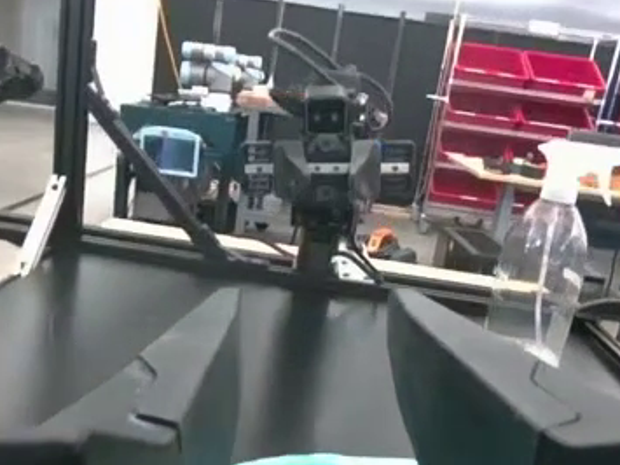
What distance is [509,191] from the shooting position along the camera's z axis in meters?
3.279

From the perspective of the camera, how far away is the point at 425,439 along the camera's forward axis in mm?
90

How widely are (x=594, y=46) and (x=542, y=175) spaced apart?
1667 millimetres

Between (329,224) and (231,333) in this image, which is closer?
(231,333)

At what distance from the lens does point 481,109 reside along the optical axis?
4.083 metres

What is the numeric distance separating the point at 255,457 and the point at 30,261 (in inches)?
16.51

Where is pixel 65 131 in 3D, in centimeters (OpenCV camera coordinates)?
(-33.1, -13.6, 73.7)

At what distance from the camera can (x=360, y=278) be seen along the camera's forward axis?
2.658ft

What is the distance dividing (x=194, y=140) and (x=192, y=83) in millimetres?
299

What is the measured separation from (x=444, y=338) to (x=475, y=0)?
487.2 cm

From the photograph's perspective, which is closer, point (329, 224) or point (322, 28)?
point (329, 224)

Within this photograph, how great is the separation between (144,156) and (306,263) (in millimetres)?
266

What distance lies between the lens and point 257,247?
886 mm

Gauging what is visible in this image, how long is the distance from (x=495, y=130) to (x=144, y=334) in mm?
3750

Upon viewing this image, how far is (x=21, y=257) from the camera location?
68.7 centimetres

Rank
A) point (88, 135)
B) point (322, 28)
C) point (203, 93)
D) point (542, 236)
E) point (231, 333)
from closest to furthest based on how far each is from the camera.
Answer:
point (231, 333), point (542, 236), point (88, 135), point (203, 93), point (322, 28)

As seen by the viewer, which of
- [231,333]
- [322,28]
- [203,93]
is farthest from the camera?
[322,28]

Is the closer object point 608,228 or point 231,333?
point 231,333

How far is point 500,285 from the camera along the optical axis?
2.034 ft

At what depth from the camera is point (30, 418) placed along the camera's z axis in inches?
16.78

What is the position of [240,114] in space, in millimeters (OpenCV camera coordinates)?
(-337, -563, 2674)

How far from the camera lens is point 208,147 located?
8.784ft

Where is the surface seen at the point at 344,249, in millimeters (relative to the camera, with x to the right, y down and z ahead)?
(48, 23, 822)
